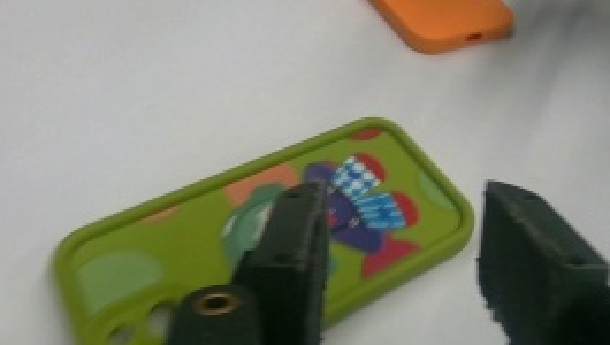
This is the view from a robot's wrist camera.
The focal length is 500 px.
Point (355, 88) has a depth from the camera of 267 millimetres.
A straight line from the green case at (219, 244) to point (355, 88) would be 120 millimetres long.
Seen from the camera, point (17, 217) lies at a depth of 209 millimetres.
The photo places the green case at (219, 244) at a depth of 190 millimetres.
Point (201, 201) and point (90, 293) are 51 millimetres apart.
